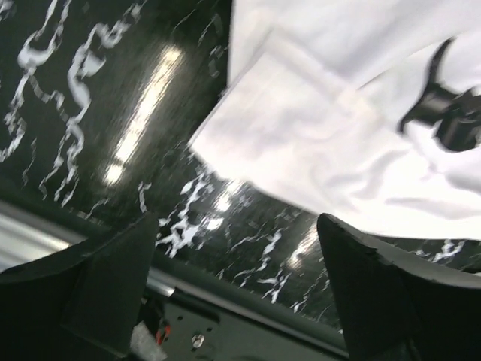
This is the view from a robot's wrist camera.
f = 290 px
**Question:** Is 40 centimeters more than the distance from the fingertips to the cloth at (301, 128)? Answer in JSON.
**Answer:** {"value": true}

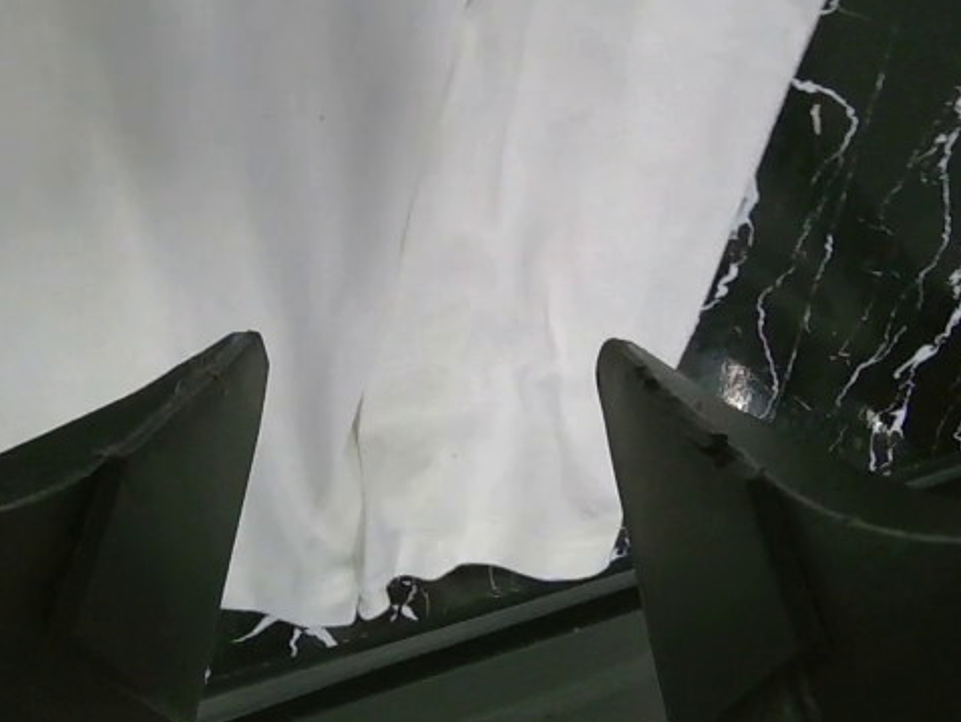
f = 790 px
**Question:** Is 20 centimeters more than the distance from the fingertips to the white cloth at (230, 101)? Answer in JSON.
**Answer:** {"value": true}

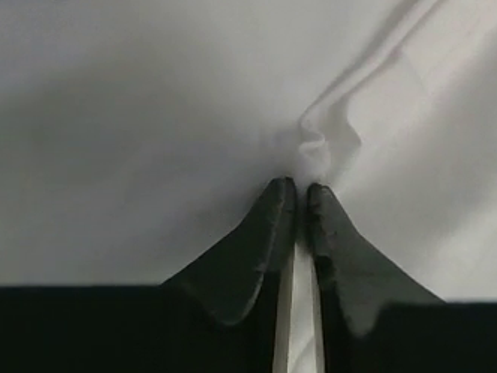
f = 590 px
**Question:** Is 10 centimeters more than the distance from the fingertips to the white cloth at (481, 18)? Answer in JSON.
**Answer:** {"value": true}

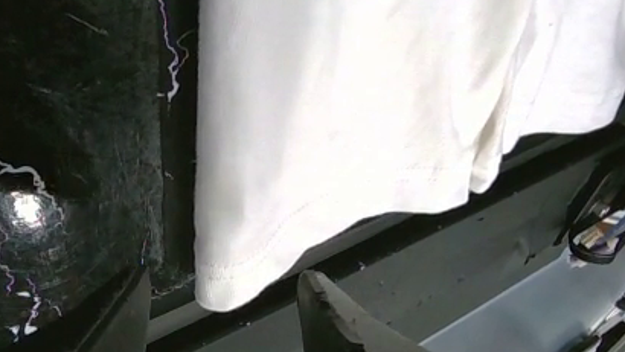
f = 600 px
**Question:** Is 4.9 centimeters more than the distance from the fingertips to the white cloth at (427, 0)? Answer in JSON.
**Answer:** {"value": false}

